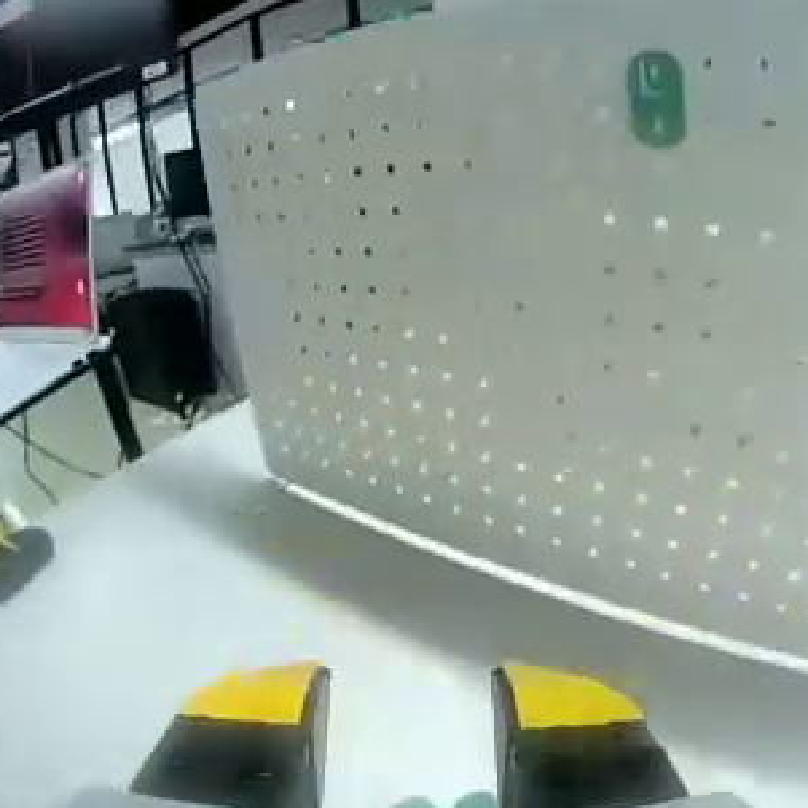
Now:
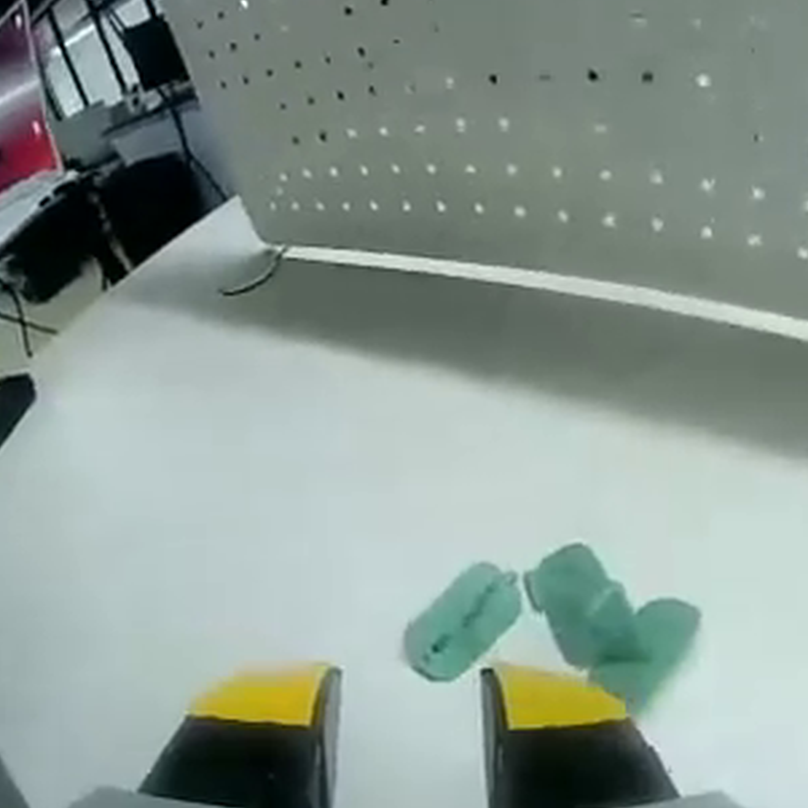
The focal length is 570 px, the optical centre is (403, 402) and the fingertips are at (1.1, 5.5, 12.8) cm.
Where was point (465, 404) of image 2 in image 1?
[418, 670]
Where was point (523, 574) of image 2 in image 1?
out of view
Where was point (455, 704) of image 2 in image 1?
out of view
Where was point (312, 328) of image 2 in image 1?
[298, 567]
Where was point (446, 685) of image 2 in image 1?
out of view
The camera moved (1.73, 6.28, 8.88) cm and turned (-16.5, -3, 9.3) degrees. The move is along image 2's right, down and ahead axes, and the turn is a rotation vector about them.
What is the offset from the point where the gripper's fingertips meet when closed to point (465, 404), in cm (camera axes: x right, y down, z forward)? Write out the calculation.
In image 1: (418, 670)
Lens distortion: too large to triangulate
Depth by eye ≈ 27.2 cm
Right of the camera = (x - centre x) × depth / focal length = (465 - 403) × 27.2 / 570 = 3.0 cm
Down from the camera = (y - centre y) × depth / focal length = (404 - 402) × 27.2 / 570 = 0.1 cm
Offset = (right, down, depth) - fingertips = (3.0, 0.1, 27.2) - (1.1, 5.5, 12.8) = (1.9, -5.4, 14.4) cm
Between the fingers? no
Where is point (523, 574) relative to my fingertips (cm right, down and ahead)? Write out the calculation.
In image 1: out of view, so can't triangulate
Depth by eye ≈ 19.9 cm
Right of the camera ≈ 4.4 cm
Down from the camera ≈ 6.3 cm
Offset = (right, down, depth) - fingertips = (4.4, 6.3, 19.9) - (1.1, 5.5, 12.8) = (3.3, 0.8, 7.1) cm
Between the fingers? no
